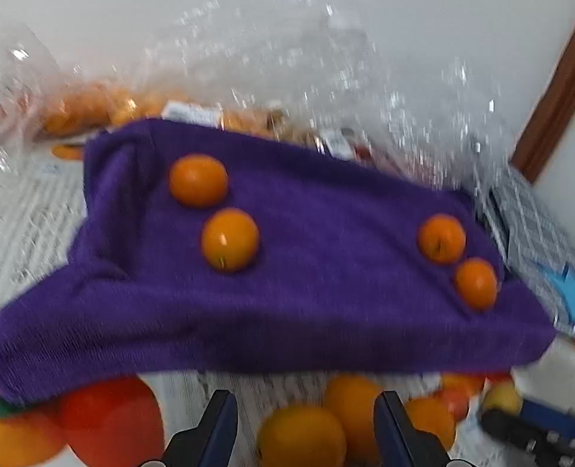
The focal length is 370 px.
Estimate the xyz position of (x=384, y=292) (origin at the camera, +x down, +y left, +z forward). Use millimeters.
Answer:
(39, -66, 242)

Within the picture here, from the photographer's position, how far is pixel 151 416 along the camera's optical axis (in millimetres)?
125

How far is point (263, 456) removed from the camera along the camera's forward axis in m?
0.113

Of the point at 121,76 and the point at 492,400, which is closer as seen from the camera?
the point at 492,400

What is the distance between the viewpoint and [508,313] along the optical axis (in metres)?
0.274

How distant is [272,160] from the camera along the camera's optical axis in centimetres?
31.9

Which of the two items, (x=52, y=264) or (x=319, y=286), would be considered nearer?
(x=52, y=264)

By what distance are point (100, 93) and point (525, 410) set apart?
45.0 centimetres

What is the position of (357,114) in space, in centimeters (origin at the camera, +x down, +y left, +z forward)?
(-14.1, -7.8, 40.6)

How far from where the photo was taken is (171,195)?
0.823 feet

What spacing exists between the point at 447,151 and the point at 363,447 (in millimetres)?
383

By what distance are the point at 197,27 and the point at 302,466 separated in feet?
1.328

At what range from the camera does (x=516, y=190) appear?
46.2 centimetres

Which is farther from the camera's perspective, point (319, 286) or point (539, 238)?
point (539, 238)

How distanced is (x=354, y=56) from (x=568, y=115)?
49.9cm

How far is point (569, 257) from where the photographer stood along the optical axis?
433mm

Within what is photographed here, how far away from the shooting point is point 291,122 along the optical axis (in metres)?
0.384
